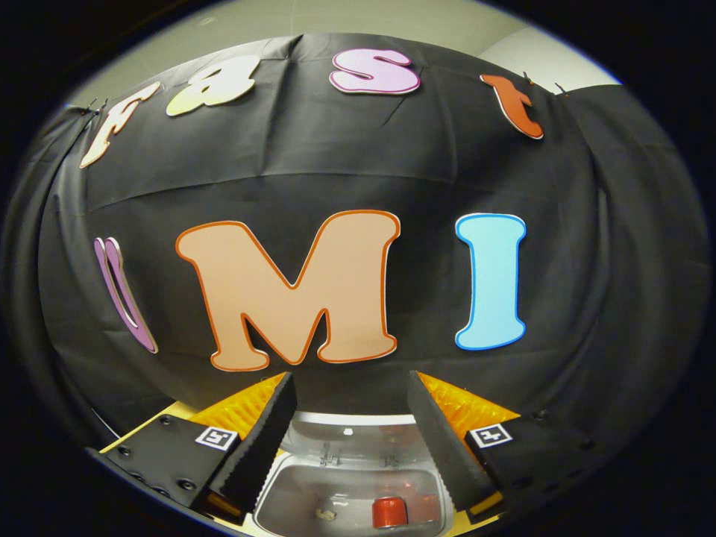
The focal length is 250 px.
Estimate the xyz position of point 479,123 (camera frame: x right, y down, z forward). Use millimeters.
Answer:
(249, -341, 357)

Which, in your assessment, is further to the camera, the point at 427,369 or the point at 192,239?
the point at 427,369

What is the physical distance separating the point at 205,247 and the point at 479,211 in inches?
18.05

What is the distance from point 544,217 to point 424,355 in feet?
1.336

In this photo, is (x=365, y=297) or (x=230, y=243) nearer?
(x=230, y=243)

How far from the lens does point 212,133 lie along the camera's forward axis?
29.7 cm

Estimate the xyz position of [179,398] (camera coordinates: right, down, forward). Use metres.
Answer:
(-0.503, 0.409, 0.428)

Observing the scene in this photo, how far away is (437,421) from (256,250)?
32.2 centimetres

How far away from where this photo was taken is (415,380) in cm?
13.5

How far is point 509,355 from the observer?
0.394 metres

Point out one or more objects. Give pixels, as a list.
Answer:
- bin [355,485]
- can [389,512]

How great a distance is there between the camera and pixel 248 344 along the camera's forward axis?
0.355m

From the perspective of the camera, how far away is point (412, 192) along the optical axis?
35.8 cm

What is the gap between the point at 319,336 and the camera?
0.372m

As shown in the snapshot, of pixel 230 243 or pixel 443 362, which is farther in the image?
pixel 443 362

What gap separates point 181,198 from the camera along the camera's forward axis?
0.306 meters

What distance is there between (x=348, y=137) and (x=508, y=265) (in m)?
0.379

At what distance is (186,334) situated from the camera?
34.7 centimetres
